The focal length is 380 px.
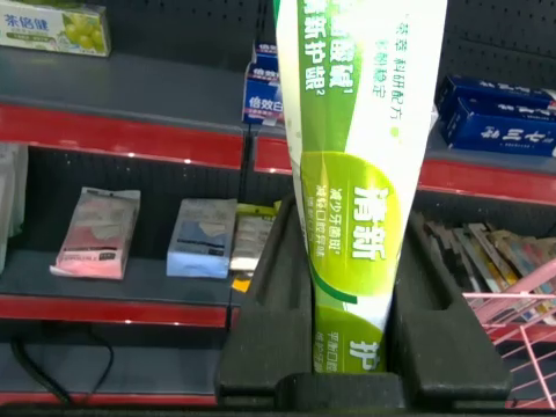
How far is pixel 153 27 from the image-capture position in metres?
0.609

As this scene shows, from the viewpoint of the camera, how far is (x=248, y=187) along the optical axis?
91.2cm

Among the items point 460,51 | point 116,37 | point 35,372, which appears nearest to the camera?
point 116,37

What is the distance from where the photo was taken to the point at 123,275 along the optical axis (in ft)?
2.507

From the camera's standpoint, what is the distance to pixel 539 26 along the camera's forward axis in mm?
653

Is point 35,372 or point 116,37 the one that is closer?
point 116,37

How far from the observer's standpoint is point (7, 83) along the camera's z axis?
1.438 ft

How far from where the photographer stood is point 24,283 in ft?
2.426

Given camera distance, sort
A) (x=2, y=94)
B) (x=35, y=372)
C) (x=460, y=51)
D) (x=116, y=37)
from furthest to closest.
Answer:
(x=35, y=372), (x=460, y=51), (x=116, y=37), (x=2, y=94)

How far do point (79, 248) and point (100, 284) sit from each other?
0.079 metres

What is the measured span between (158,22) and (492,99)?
0.523 m

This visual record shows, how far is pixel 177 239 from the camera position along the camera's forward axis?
78.5 centimetres

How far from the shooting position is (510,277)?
0.838m

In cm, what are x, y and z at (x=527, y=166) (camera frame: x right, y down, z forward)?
(33.4, -5.7, 49.1)

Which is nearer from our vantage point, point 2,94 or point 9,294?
point 2,94

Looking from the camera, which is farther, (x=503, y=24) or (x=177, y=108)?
(x=503, y=24)

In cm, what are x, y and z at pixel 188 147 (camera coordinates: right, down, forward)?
(-10.2, -6.8, 44.3)

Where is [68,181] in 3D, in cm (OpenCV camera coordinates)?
(-47.5, -6.1, 90.9)

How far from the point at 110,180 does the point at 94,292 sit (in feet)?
0.945

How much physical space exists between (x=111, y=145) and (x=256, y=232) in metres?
0.437

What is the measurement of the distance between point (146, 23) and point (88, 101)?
0.816ft

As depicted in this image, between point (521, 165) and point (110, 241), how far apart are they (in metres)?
0.720

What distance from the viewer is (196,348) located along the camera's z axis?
3.553 ft
